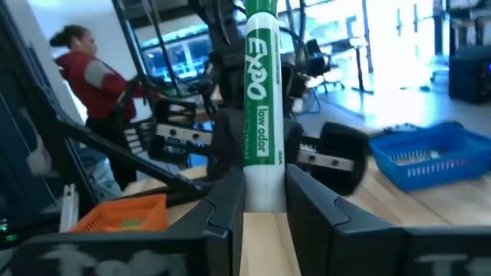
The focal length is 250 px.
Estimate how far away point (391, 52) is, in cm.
400.5
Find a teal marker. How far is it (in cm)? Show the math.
Position in the image: (263, 96)
Opposite edges: (245, 106), (281, 106)
Span in the image = 281 - 245 = 36 px
Real span ≈ 1.6 cm
Depth = focal length × real span / span in the image = 250 × 1.6 / 36 = 11.1 cm
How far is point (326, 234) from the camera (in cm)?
6.4
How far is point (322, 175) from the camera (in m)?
0.22
